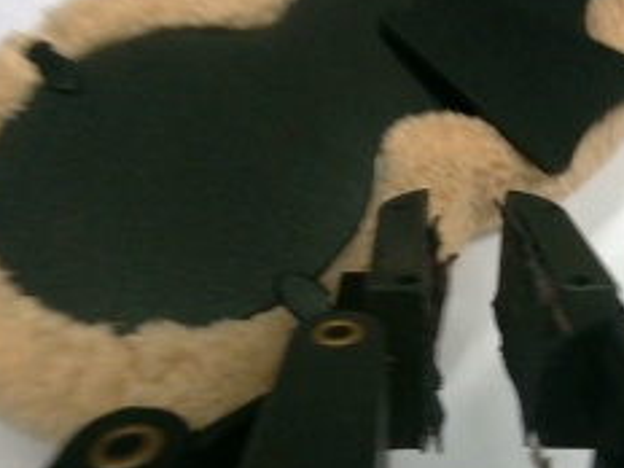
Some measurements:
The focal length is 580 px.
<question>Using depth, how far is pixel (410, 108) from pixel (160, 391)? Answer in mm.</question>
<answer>roughly 90mm</answer>
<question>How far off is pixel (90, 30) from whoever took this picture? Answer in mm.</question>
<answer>roughly 161mm</answer>
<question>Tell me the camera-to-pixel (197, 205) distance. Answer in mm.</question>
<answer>roughly 136mm</answer>
